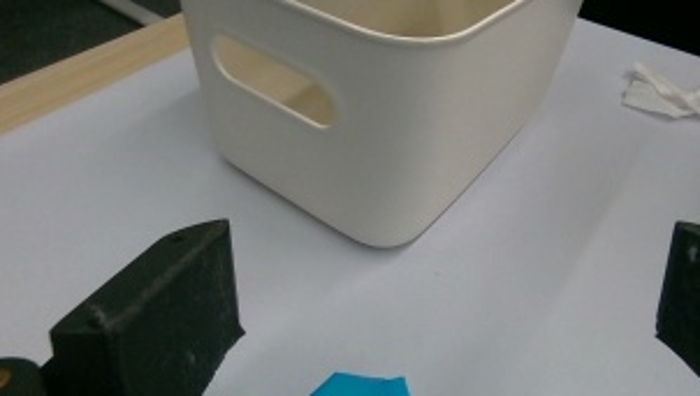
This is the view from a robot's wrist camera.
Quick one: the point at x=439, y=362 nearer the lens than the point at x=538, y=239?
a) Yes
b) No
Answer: a)
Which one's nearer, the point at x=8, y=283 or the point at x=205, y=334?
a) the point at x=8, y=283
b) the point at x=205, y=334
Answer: b)
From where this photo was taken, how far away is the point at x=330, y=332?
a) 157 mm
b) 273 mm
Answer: b)
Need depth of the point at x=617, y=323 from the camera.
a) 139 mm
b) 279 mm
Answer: b)
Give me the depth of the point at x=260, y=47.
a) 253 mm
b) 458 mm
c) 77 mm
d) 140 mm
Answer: a)
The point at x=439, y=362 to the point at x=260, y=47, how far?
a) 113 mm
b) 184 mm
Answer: b)
